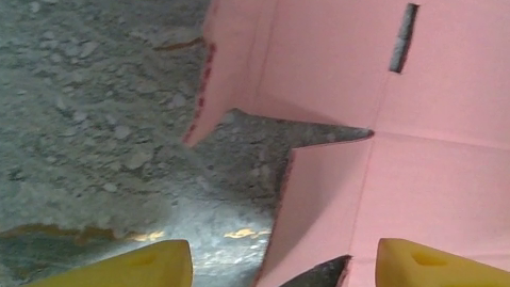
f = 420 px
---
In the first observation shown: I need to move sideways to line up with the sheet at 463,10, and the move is 55 millimetres to the right.
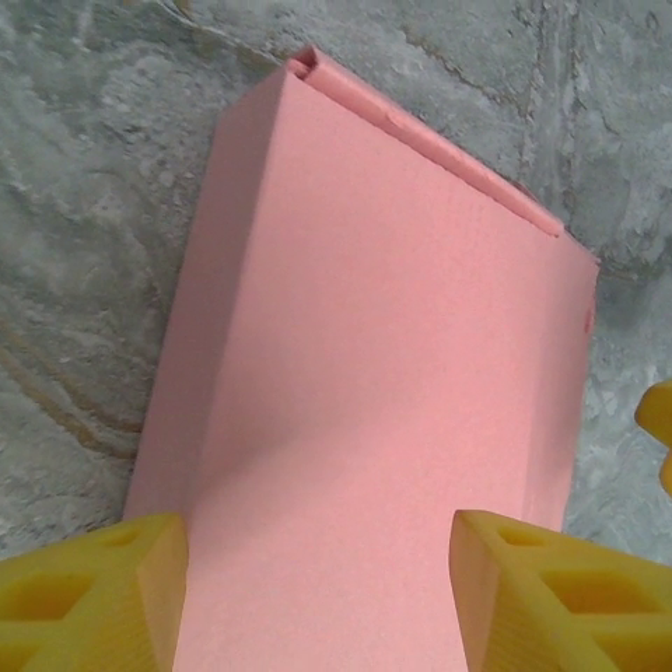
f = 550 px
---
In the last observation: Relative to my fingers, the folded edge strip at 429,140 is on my right.
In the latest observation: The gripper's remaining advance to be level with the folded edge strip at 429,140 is 71 millimetres.
